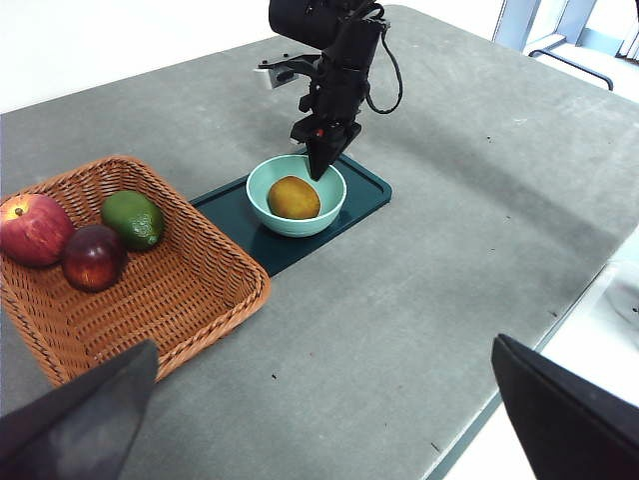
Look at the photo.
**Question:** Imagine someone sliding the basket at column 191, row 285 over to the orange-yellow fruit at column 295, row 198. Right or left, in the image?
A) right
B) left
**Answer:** A) right

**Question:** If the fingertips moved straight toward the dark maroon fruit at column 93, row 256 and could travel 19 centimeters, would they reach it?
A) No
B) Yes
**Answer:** A) No

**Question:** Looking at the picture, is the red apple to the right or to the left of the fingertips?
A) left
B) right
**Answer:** A) left

